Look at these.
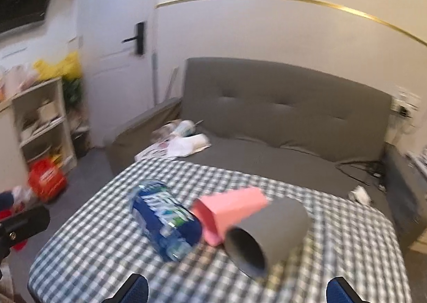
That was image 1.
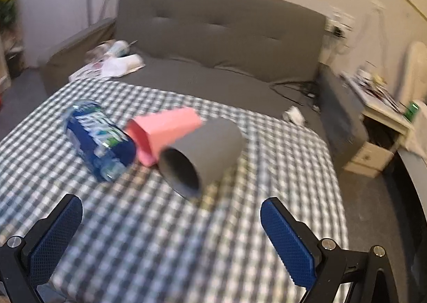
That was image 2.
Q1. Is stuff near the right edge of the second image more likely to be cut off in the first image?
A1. yes

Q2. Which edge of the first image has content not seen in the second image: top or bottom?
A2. top

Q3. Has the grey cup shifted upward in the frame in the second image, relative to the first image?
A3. yes

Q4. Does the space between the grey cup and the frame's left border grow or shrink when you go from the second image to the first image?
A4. grow

